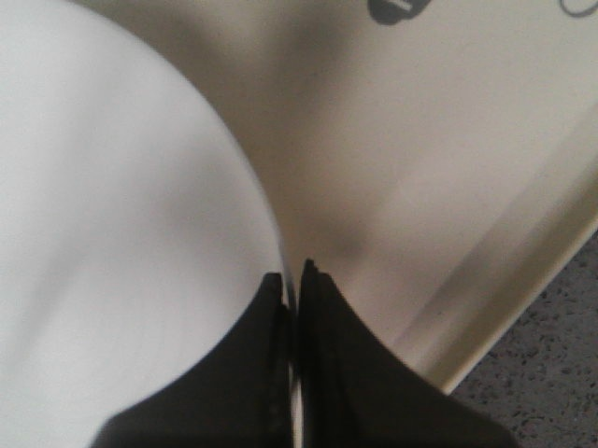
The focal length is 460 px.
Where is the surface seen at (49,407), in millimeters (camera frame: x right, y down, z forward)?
(-91, 74, 168)

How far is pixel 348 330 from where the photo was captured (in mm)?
89

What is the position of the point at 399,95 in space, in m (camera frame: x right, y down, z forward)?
(0.030, -0.032, 0.138)

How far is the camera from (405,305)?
0.492 ft

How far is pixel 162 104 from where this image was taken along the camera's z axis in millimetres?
136

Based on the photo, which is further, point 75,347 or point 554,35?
point 75,347

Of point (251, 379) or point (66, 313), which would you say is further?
point (66, 313)

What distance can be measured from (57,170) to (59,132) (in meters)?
0.013

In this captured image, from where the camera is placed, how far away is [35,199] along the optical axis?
15.5 centimetres

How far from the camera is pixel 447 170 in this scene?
14.2cm

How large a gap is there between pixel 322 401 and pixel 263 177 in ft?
0.264

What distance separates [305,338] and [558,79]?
0.344ft

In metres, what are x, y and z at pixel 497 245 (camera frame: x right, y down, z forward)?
(0.062, 0.013, 0.145)

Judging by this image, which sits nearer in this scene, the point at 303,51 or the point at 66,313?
the point at 303,51

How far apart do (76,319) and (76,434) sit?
0.143ft

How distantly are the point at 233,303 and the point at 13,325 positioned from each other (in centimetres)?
8.4

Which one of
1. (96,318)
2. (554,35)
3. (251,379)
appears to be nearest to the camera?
(251,379)

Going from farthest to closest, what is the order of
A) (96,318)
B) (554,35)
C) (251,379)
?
(96,318), (554,35), (251,379)

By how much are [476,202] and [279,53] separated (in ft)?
0.250

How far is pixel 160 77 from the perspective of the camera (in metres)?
0.134

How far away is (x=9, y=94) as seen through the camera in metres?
0.144

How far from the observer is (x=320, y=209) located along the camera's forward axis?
147 mm

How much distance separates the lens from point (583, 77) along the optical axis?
13.5 centimetres
